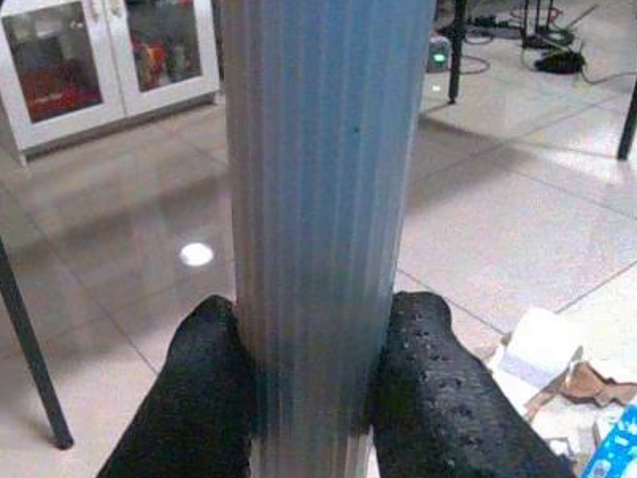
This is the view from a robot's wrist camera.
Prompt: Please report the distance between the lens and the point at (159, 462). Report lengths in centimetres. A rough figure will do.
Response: 6 centimetres

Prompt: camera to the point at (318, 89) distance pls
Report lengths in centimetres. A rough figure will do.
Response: 6 centimetres

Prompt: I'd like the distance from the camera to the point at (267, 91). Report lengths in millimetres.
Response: 64 millimetres

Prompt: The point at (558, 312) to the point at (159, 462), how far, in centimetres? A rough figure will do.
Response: 132 centimetres

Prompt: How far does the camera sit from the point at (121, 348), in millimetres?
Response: 1196 millimetres

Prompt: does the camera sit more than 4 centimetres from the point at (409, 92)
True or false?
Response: true

